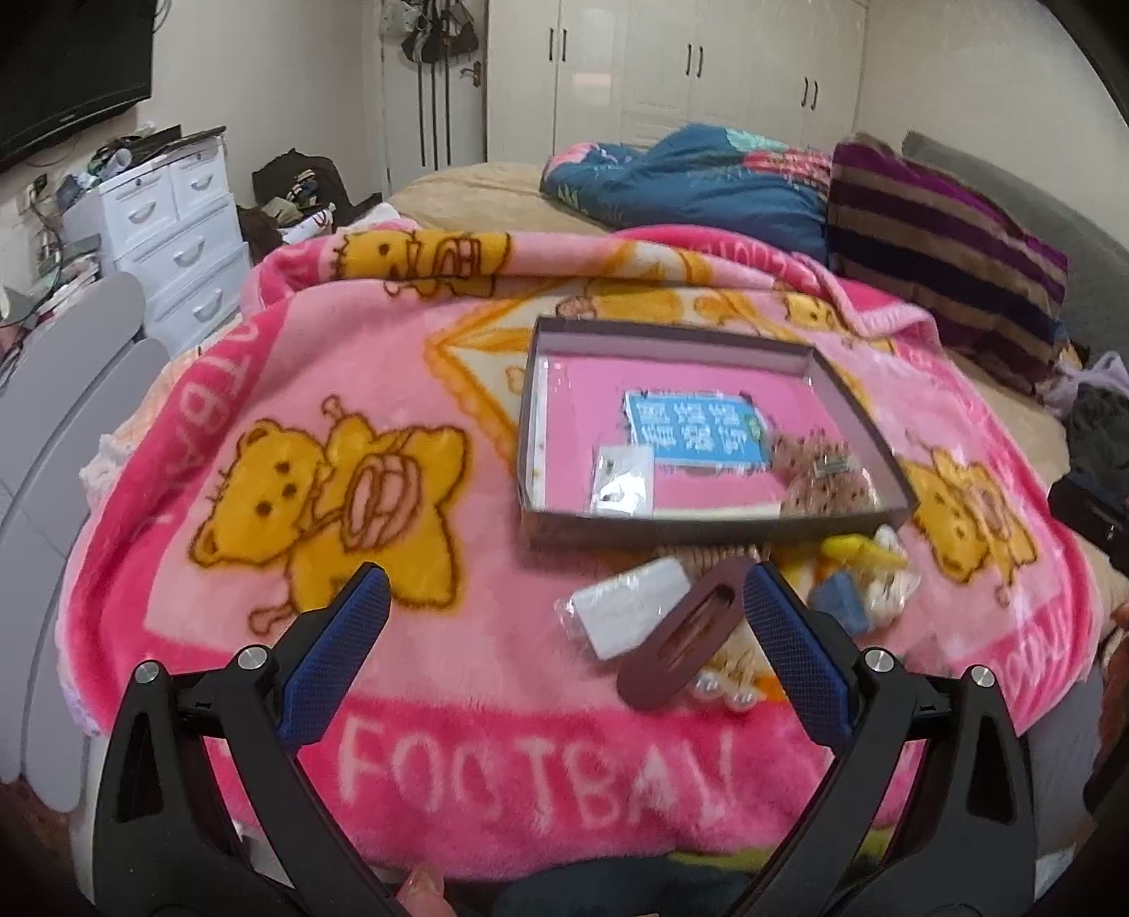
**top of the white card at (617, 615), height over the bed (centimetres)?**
Its top is 1.9 centimeters up.

